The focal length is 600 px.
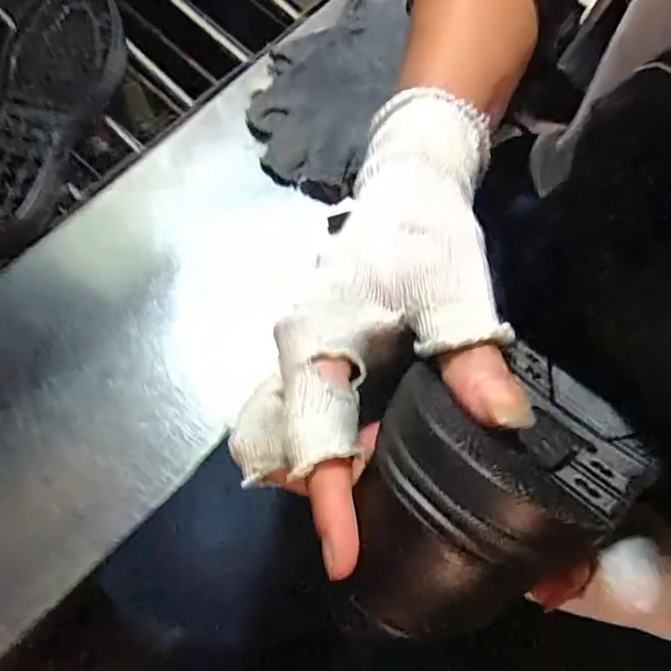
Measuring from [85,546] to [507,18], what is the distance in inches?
15.71

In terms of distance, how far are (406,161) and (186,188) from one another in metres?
0.266

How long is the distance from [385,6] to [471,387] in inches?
16.54

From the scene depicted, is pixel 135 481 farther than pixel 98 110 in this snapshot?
No

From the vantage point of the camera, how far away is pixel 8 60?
1.806 ft

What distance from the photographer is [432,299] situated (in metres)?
0.226

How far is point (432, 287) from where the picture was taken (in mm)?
227

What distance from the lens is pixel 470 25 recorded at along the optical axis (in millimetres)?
320

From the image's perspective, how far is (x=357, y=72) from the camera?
0.506 m

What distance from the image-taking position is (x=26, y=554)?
15.21 inches

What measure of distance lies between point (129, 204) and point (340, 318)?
30.8cm

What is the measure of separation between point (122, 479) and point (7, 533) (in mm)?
85

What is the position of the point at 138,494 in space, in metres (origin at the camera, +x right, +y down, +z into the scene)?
(-0.139, 0.115, 0.404)

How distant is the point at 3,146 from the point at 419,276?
1.471 feet

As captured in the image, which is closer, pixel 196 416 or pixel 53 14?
pixel 196 416

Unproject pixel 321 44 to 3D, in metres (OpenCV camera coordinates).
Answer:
(-0.012, -0.220, 0.504)

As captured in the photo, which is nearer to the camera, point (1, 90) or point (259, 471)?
point (259, 471)

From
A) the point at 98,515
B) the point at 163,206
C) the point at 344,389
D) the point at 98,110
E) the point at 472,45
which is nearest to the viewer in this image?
the point at 344,389

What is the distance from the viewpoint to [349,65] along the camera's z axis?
0.506m

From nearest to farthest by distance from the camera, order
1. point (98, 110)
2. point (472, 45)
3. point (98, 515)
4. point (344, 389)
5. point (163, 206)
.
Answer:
1. point (344, 389)
2. point (472, 45)
3. point (98, 515)
4. point (163, 206)
5. point (98, 110)

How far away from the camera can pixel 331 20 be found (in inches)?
21.39

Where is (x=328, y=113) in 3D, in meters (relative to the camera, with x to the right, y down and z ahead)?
(-0.007, -0.167, 0.498)

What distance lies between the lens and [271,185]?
498mm
